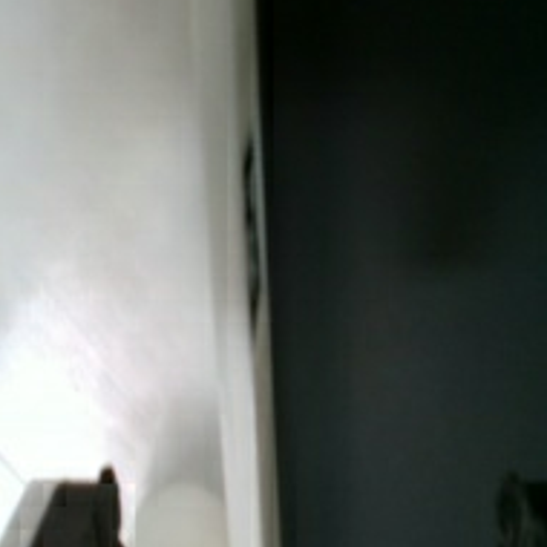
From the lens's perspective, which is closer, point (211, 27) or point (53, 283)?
point (211, 27)

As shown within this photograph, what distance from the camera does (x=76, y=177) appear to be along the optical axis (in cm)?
10.4

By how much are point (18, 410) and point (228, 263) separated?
75mm

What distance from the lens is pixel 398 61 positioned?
98 mm

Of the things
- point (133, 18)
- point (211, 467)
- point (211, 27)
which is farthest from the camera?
point (211, 467)

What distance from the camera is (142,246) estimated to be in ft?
0.353

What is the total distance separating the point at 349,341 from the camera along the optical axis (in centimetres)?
11.4

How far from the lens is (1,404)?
0.119 metres

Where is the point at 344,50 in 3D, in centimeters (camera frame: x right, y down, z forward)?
(1.5, -2.7, 9.8)

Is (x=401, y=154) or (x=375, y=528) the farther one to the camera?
(x=375, y=528)

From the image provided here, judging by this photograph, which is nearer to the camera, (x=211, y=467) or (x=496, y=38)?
(x=496, y=38)

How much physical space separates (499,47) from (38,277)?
10.9 centimetres

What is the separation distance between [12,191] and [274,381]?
0.219ft

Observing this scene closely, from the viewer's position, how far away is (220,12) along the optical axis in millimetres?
70

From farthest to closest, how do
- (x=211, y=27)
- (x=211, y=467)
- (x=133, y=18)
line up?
(x=211, y=467) > (x=133, y=18) > (x=211, y=27)

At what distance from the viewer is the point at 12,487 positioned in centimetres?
12.5

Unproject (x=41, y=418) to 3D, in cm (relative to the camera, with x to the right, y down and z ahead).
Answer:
(-6.1, 2.1, 12.0)

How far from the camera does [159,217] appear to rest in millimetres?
106

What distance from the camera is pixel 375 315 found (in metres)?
0.112

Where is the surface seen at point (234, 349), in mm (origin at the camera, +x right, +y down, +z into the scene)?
(-7, 8, 81)

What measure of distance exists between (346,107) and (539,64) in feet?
0.135

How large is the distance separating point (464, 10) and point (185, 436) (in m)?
0.087
